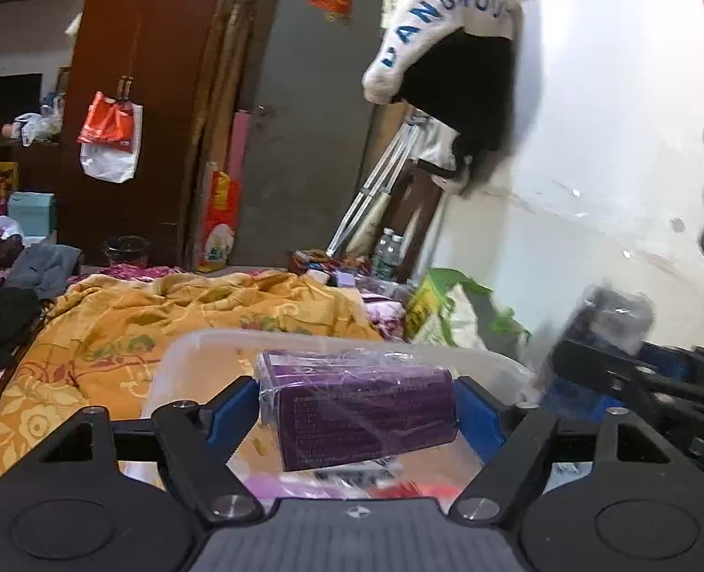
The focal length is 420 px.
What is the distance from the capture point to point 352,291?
1.222 metres

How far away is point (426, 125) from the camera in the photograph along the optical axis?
1.584 metres

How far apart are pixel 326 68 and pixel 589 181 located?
6.419 feet

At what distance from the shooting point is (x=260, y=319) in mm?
1018

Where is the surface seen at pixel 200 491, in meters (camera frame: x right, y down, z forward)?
(-0.027, 0.037, 0.064)

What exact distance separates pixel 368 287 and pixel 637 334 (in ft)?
4.384

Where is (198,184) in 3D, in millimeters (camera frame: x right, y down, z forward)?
(-910, -601, 2291)

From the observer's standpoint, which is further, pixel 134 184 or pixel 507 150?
pixel 134 184

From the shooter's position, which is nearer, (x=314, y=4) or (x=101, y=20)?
(x=101, y=20)

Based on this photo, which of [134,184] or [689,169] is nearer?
[689,169]

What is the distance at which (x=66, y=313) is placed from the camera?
34.96 inches

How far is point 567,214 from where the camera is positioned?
3.087 feet

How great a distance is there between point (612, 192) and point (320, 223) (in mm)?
2065

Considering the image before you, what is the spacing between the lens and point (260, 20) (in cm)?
216.2

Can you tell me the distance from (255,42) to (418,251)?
1.726 metres

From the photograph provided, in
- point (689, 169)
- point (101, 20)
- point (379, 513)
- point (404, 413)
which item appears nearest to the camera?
point (379, 513)

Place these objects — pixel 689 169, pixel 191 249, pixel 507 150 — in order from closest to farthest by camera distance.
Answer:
pixel 689 169 → pixel 507 150 → pixel 191 249

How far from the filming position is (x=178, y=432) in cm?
8.5

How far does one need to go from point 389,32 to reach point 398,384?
115.3 cm

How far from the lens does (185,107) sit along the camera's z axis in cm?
193.9

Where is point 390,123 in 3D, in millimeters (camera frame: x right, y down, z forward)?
(241, -1012, 2439)

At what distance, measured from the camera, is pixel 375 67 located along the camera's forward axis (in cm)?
103.4

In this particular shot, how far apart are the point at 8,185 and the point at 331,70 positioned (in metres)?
2.089
